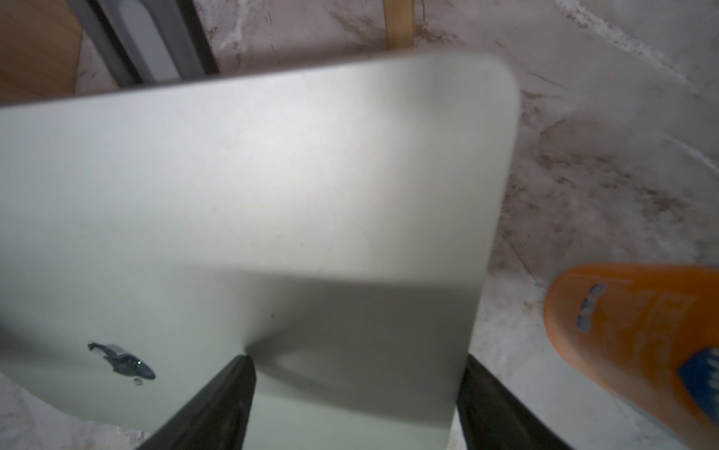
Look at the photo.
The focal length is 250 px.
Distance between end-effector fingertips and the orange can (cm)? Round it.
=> about 11 cm
